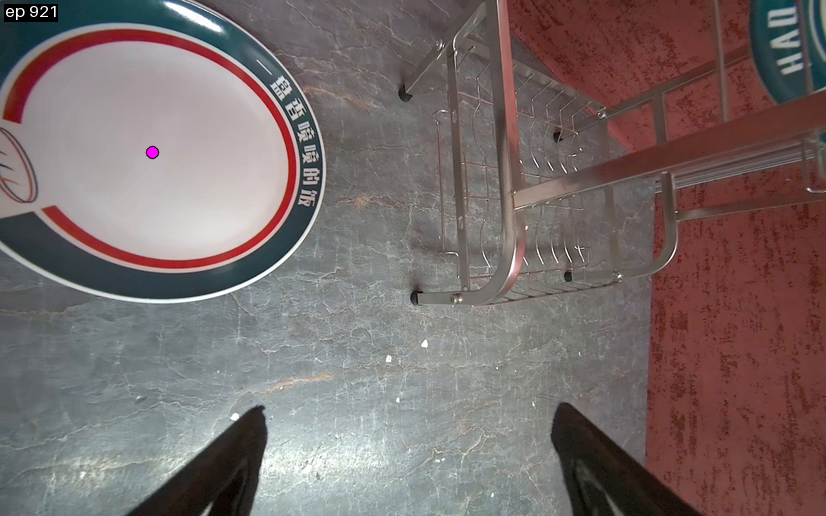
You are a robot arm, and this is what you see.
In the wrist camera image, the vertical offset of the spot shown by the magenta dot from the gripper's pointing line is 5.8 centimetres up.
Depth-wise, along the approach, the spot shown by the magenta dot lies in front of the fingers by 14.5 centimetres.
